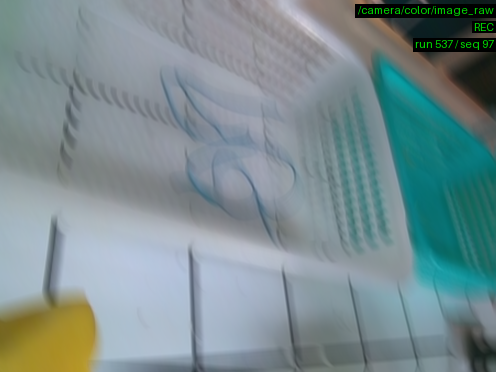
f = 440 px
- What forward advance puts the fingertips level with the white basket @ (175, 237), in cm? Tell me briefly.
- I'd say 10.0 cm.
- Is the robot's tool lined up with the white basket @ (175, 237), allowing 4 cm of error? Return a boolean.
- False
